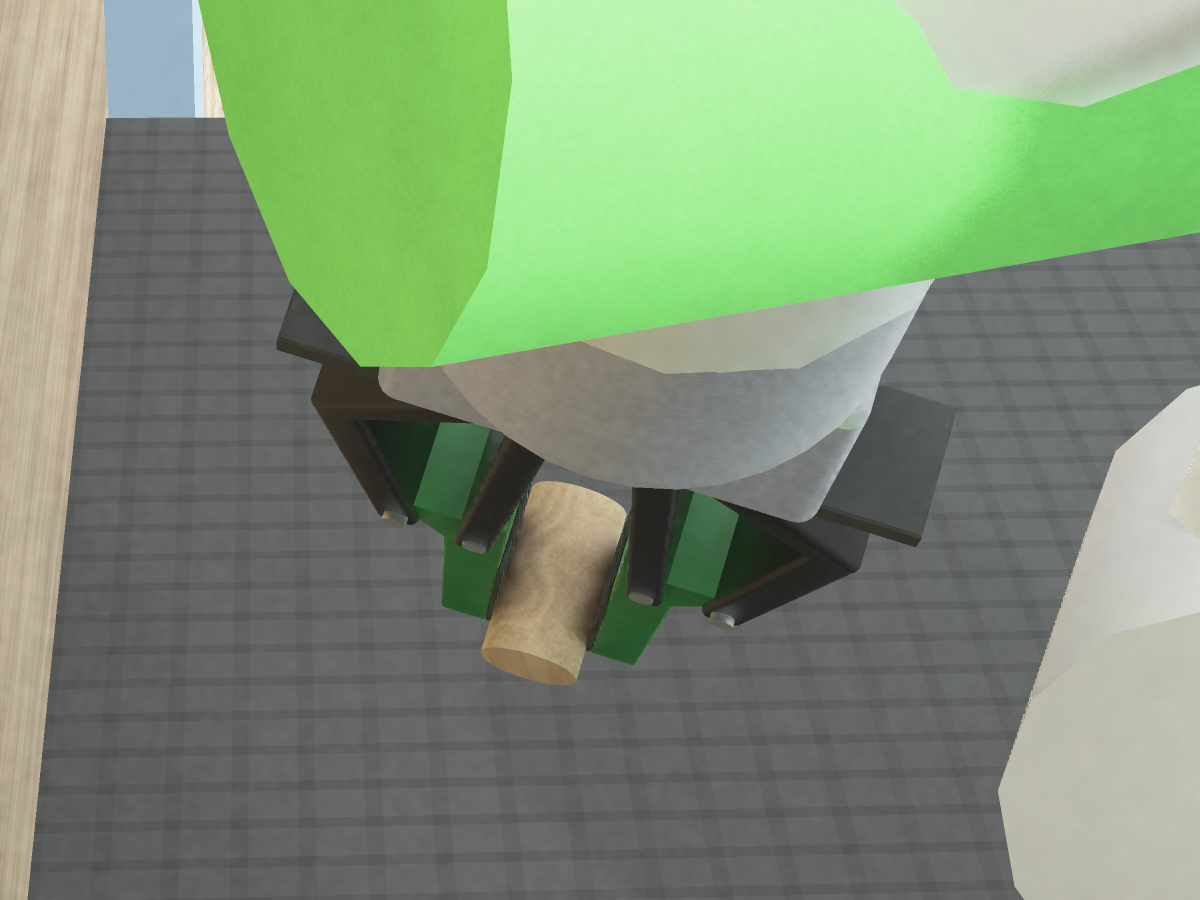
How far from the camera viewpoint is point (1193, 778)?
66.2 cm

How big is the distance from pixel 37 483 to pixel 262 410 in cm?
17.9

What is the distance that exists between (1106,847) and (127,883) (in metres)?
0.279

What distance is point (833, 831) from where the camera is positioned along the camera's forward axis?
885 millimetres

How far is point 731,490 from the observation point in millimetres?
560

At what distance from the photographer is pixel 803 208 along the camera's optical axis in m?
0.365

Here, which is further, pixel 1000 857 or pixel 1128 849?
pixel 1000 857

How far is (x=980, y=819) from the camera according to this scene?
0.892 metres

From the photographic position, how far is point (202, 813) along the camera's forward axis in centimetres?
88.4

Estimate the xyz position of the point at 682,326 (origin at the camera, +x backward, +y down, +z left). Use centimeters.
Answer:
(-43.6, -1.5, -1.0)

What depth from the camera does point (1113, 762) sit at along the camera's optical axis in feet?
2.182

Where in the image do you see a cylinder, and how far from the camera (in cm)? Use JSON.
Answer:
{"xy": [553, 583], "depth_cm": 68.8}

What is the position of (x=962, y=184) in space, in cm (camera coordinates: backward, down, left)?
(-37.2, -2.8, -3.8)

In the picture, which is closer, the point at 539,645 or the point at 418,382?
the point at 418,382

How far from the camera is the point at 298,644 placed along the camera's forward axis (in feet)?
3.136

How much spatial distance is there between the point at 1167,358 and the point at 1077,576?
0.433 metres

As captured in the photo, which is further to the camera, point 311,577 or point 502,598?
point 311,577

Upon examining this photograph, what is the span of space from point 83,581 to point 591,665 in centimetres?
14.5
